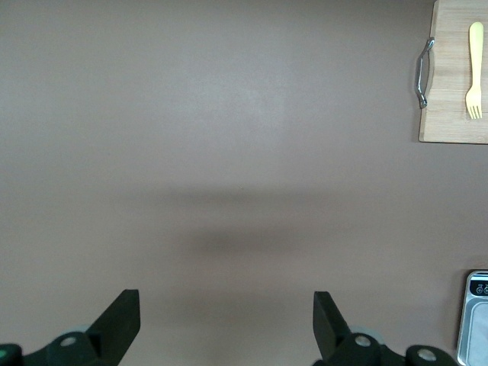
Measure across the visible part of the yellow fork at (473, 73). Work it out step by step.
True span ≈ 16.0 cm
Edge pixels: (473, 119), (475, 22)
Apparent span = √((475 - 473)² + (119 - 22)²) = 97 px
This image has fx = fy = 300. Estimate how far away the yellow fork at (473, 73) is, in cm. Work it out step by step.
Depth = focal length · true span / apparent span = 300 · 16.0 / 97 = 49.5 cm
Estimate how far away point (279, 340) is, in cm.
60.5
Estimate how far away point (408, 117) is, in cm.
53.2
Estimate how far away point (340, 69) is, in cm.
51.6
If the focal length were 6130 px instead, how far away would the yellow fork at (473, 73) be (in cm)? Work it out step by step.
Depth = focal length · true span / apparent span = 6130 · 16.0 / 97 = 1011.1 cm
